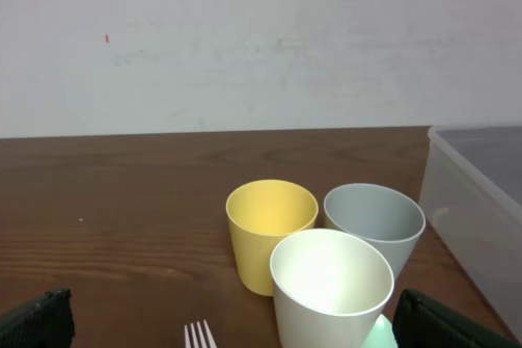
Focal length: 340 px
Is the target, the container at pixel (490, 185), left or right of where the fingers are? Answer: right
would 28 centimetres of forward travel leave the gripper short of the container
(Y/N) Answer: N
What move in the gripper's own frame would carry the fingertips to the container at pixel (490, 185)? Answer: right by 20.5 centimetres; down by 4.0 centimetres; forward by 16.3 centimetres
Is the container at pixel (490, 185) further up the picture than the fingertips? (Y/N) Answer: Y
